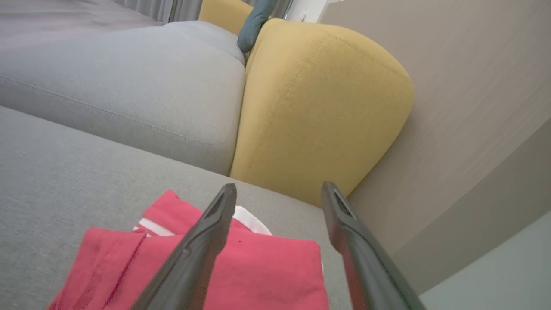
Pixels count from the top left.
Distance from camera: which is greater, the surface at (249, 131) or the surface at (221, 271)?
The surface at (249, 131).
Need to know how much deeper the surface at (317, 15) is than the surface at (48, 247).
130.2 centimetres more distance.
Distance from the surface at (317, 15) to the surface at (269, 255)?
Just about 178.0 centimetres.
